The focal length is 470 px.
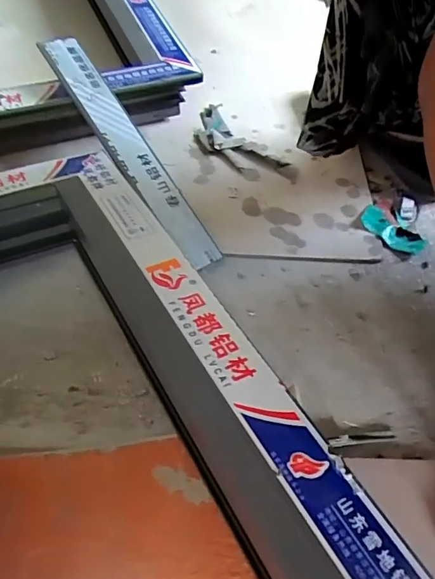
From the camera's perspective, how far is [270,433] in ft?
0.932

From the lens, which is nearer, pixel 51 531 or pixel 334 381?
pixel 51 531

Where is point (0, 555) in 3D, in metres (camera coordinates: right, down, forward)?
(-0.156, 0.191, 0.334)

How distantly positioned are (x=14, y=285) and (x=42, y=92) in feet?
0.772

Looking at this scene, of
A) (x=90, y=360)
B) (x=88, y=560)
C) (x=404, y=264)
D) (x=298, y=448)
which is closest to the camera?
(x=298, y=448)

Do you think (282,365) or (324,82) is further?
(282,365)

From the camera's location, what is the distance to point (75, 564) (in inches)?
13.05

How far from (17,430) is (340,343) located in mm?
309

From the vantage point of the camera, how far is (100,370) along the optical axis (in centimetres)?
43.1

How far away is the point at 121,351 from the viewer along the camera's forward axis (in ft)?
1.451

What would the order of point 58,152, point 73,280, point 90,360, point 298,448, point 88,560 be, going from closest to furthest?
point 298,448, point 88,560, point 90,360, point 73,280, point 58,152

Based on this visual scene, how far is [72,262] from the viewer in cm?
48.9

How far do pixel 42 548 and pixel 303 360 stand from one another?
0.882 ft

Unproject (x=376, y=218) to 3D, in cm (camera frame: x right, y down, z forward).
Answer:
(19.2, -8.6, 56.2)

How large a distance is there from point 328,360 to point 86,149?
403 millimetres

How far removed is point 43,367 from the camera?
1.419ft

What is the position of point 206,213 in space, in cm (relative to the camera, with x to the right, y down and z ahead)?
(-1.3, -8.9, 54.9)

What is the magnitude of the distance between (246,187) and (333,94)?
0.660ft

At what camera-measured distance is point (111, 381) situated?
427 millimetres

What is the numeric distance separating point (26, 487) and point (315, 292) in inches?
12.89

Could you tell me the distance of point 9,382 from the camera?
0.420 metres

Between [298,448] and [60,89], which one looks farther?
[60,89]

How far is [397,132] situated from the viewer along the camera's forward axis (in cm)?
51.8
